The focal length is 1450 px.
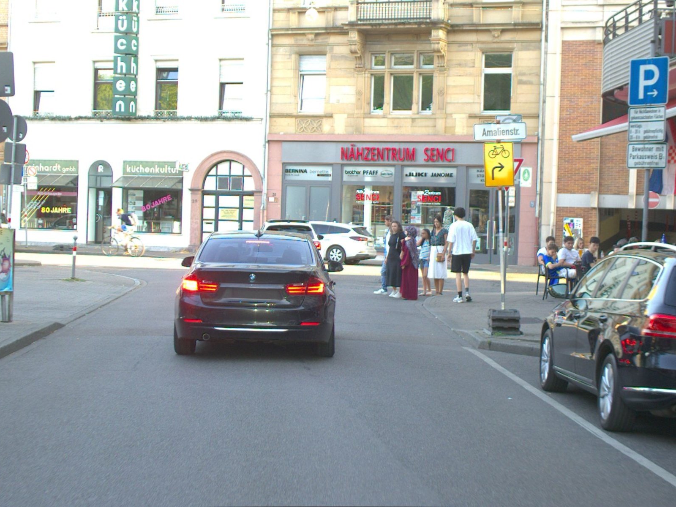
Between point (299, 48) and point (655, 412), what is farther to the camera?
point (299, 48)

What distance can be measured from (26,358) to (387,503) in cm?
899

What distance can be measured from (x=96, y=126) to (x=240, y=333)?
4458cm

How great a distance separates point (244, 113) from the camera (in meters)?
56.2

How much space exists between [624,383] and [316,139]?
43659mm

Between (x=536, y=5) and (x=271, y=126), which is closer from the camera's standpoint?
(x=536, y=5)

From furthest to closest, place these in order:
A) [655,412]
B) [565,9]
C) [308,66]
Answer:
[308,66]
[565,9]
[655,412]

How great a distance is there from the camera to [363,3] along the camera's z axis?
175ft

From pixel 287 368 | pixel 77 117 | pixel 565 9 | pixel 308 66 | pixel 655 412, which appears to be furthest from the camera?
pixel 77 117

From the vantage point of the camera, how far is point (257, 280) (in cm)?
1531

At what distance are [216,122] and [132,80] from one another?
12.0 ft

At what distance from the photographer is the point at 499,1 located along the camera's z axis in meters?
52.6

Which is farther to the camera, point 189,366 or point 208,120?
point 208,120

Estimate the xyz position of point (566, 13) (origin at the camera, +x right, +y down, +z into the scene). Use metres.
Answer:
(8.09, -8.44, 51.43)

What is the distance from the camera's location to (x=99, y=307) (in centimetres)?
2472

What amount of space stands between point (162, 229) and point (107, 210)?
236 centimetres

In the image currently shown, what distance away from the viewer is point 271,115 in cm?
5568

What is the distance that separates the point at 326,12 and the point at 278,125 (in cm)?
464

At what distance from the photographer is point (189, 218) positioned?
194 feet

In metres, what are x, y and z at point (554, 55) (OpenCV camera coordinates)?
(7.71, -6.99, 51.65)

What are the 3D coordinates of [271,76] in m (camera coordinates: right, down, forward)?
(-2.54, -6.75, 55.61)

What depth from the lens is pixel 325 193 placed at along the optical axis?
54.9 metres

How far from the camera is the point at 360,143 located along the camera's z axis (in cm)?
5422
